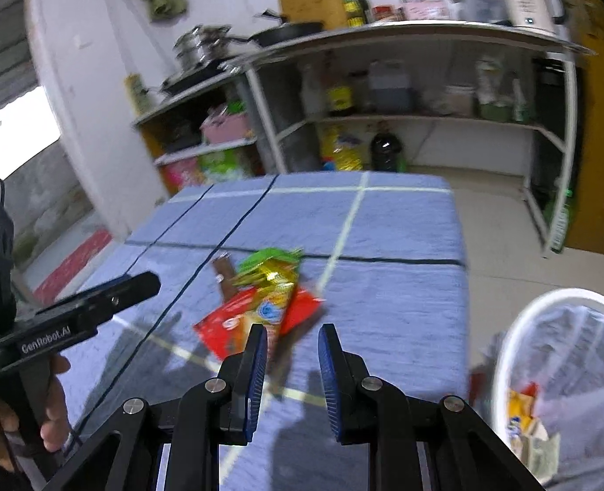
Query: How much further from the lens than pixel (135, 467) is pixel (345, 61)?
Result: It's 87.1 cm deeper.
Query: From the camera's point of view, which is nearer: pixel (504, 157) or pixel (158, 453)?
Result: Pixel (158, 453) is closest.
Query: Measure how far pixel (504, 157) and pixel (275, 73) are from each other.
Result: Somewhere around 103.9 cm.
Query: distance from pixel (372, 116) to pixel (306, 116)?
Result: Around 28.3 cm, point to point.
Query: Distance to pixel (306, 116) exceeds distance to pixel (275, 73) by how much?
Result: by 16.8 cm
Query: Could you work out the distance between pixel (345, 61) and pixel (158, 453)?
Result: Around 119.9 cm.
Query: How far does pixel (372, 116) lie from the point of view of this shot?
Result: That's 95.7 cm.
